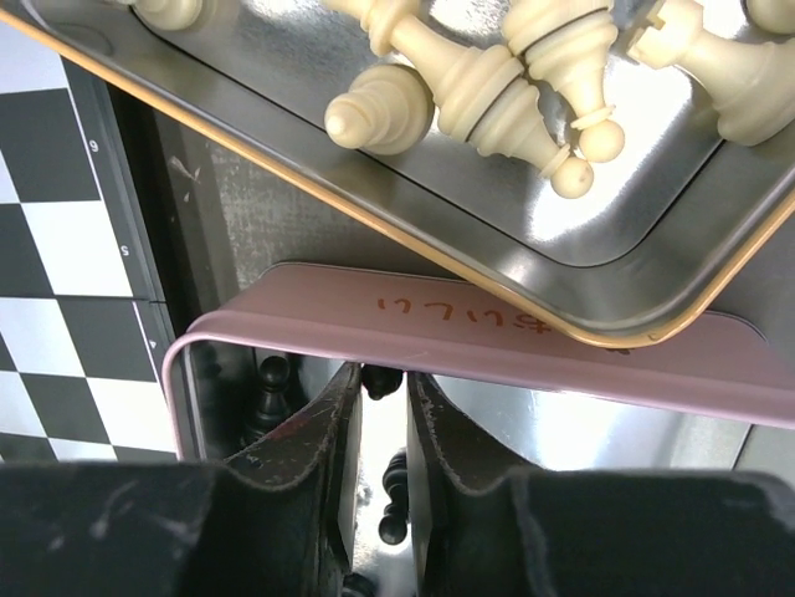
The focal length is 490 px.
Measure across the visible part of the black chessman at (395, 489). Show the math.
True size: about 3.8 cm
Opposite edges: (391, 545), (399, 452)
Size in the image = sqrt((399 - 391)^2 + (545 - 452)^2) = 93 px
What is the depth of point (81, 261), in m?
0.177
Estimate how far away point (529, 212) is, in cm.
15.1
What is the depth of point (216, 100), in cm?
13.3
